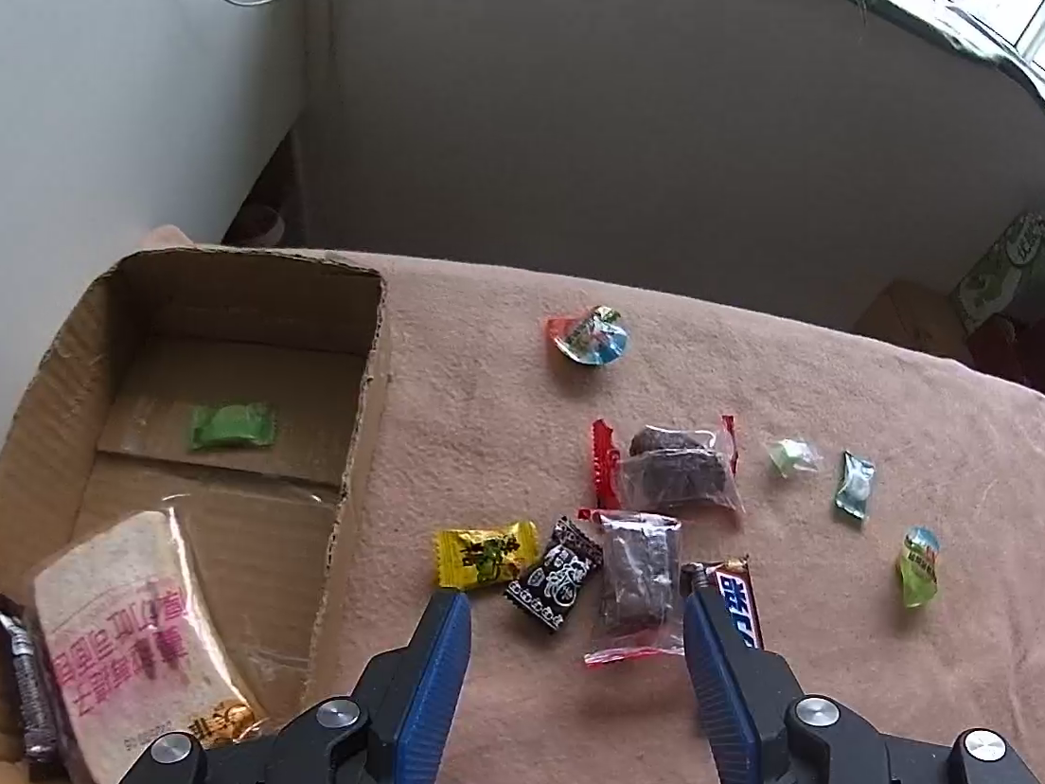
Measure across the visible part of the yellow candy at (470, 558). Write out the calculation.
Physical span ~ 4.8 cm
Opposite edges: (434, 563), (538, 551)
Span in pixels = sqrt((538 - 434)**2 + (563 - 551)**2) = 105 px
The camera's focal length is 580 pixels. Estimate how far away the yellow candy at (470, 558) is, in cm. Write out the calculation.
Depth = focal length * physical span / span in pixels = 580 * 4.8 / 105 = 26.5 cm
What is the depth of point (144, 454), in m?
0.233
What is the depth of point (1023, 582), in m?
0.328
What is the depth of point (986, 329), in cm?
81.3
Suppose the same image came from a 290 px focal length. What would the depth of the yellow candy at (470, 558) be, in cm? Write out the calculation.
Depth = focal length * physical span / span in pixels = 290 * 4.8 / 105 = 13.3 cm
